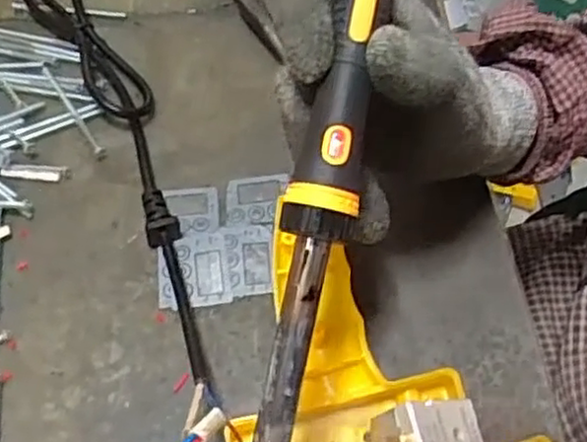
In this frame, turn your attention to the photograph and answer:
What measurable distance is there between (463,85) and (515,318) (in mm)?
137

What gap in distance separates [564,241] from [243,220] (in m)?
0.305

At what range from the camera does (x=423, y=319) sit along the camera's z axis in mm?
334

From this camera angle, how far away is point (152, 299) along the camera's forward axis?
0.345 meters

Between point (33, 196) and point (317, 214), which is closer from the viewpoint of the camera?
point (317, 214)

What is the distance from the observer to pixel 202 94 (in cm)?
41.0

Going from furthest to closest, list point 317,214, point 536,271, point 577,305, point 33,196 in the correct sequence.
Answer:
point 536,271, point 577,305, point 33,196, point 317,214

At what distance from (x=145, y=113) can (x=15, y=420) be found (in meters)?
0.173

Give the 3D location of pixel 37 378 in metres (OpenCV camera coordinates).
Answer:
(-0.116, 0.071, 0.325)

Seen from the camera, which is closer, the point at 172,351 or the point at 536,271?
the point at 172,351

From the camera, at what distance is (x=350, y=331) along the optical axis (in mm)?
306

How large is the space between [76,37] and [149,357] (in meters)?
0.205

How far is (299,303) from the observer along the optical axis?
0.227m

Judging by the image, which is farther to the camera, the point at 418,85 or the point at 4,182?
the point at 4,182

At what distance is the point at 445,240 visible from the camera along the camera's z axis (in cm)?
35.4

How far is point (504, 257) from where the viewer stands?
0.349 meters

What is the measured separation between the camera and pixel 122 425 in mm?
313

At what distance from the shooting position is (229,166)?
0.384 meters

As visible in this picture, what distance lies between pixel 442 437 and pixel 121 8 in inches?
12.88

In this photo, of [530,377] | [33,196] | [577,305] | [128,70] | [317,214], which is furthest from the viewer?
[577,305]

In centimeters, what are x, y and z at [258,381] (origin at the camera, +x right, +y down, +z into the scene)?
(-1.6, 7.3, 32.3)

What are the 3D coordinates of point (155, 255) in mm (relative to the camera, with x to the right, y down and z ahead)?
(-69, 17, 355)

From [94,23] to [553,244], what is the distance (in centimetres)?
38.0
